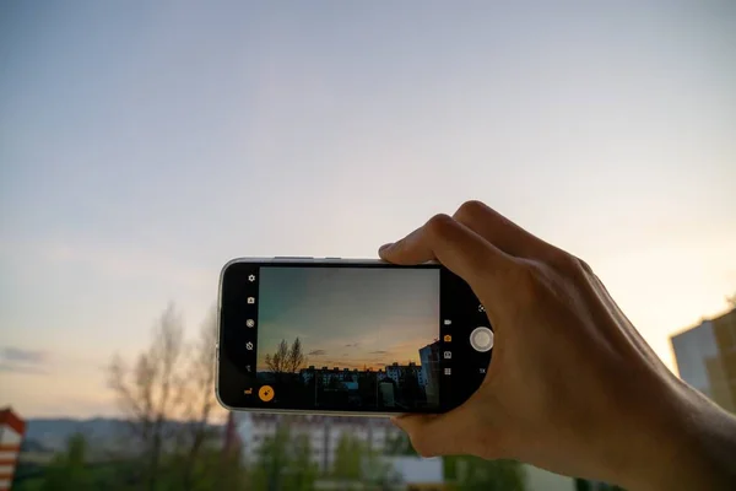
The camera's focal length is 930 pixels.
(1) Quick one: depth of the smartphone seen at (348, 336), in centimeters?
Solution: 46.0 cm
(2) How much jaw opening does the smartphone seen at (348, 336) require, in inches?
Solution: 3.0 in
